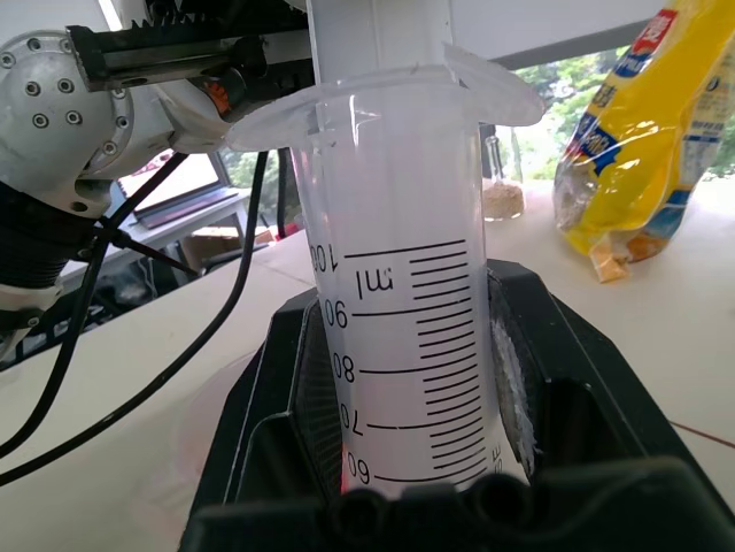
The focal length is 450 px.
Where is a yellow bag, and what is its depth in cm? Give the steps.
Location: (625, 139)
Endpoints: (591, 100), (711, 164)
Apparent size = √((711 − 591)² + (164 − 100)²) = 136 px
Actual size ≈ 10.9 cm
Distance = focal length × actual size ÷ apparent size = 450 × 10.9 ÷ 136 = 36.1 cm
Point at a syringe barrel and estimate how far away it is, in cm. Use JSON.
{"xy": [409, 346], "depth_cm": 7.8}
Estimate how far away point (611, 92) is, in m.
0.36
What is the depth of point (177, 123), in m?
0.18
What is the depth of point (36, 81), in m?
0.17
